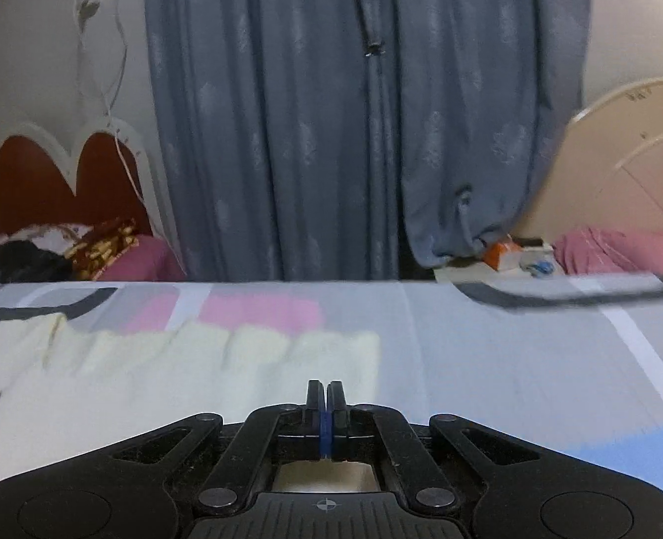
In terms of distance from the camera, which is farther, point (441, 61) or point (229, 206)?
point (229, 206)

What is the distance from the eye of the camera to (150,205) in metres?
1.20

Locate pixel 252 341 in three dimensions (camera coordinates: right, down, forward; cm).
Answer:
(-5.0, 4.5, 22.7)

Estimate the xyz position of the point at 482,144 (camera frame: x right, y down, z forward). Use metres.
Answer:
(0.415, -0.352, 0.920)

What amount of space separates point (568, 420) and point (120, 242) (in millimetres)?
1292

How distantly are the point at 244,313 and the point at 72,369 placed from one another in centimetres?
13.9

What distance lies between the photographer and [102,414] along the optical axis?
175 mm

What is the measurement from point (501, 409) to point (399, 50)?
3.226 ft

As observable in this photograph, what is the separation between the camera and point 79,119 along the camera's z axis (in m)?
1.10

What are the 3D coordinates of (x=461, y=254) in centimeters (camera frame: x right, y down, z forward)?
(37.9, -4.8, 102.7)

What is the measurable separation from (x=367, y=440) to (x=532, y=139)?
106.4cm

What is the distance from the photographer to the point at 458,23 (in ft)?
2.62

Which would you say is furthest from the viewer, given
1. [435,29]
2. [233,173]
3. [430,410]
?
[233,173]

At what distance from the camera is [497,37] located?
0.80 m

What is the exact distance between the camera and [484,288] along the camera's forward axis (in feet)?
0.89

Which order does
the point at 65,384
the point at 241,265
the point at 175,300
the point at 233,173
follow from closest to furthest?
the point at 65,384 → the point at 175,300 → the point at 233,173 → the point at 241,265

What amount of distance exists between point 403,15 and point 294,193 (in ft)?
2.05

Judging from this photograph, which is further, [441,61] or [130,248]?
[130,248]

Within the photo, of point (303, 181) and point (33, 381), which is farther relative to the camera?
point (303, 181)

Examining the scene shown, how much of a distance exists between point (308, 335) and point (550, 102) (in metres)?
0.99

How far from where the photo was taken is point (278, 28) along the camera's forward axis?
0.88 metres

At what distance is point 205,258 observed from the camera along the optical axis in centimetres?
122.5

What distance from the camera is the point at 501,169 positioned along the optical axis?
928mm
